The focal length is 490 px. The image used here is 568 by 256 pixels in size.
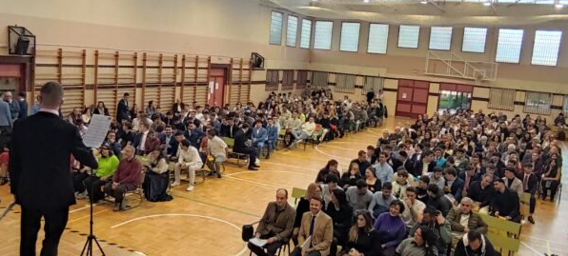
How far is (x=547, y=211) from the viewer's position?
1148 cm

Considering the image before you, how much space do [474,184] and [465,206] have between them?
252cm

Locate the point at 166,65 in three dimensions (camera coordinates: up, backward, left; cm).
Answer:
(244, -1911, 458)

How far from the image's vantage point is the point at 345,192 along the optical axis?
26.3 feet

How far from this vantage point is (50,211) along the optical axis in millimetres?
3700

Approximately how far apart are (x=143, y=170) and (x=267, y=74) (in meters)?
17.2

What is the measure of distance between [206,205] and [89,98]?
8.20m

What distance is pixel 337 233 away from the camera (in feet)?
22.8

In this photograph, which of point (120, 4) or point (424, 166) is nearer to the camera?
point (424, 166)

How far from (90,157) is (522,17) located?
20.5m

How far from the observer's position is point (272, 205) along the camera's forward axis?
701 cm

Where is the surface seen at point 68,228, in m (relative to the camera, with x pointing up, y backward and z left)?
(-1.62, -7.87, 3.46)

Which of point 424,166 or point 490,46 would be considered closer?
point 424,166

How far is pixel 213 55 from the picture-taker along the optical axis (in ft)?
70.9

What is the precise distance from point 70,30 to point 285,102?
1093cm

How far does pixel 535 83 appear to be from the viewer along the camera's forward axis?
26.0m

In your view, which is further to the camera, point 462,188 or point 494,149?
point 494,149

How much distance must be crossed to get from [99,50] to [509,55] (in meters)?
21.1

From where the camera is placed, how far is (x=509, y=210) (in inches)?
349

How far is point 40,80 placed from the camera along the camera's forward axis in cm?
1446

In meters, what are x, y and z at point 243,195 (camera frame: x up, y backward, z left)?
(-1.48, -10.76, 0.89)

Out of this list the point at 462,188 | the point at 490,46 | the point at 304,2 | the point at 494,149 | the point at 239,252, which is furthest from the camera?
the point at 490,46

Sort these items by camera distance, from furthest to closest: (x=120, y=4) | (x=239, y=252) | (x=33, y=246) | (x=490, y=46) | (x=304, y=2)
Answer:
(x=490, y=46) > (x=304, y=2) > (x=120, y=4) > (x=239, y=252) > (x=33, y=246)
